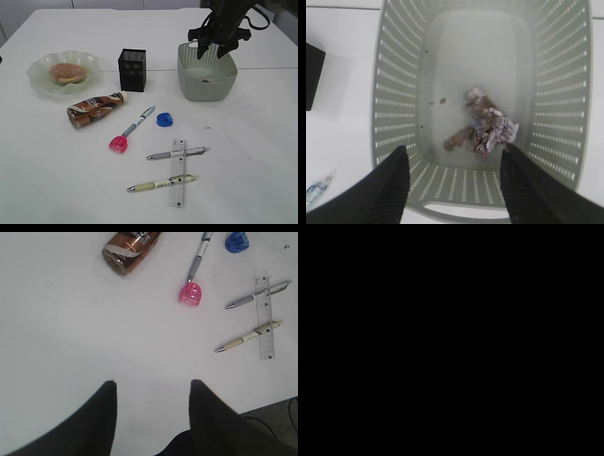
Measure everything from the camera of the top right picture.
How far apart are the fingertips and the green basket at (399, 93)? About 11.3 centimetres straight-line.
